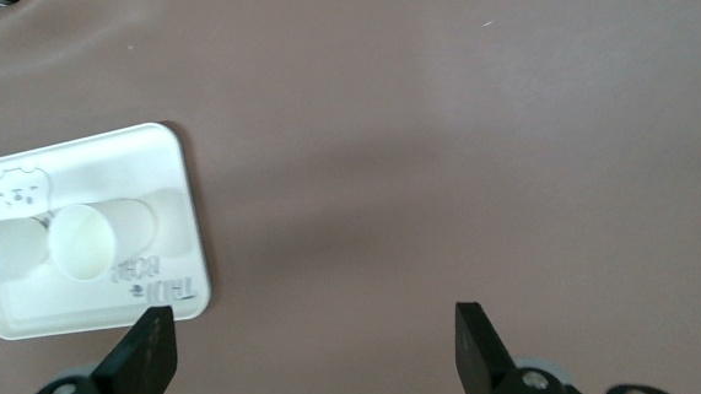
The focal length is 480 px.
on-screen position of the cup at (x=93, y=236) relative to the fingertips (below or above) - above
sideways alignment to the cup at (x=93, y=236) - left: 26.0cm
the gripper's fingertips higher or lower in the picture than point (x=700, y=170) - lower
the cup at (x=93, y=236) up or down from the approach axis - down
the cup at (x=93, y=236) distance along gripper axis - 34.2cm
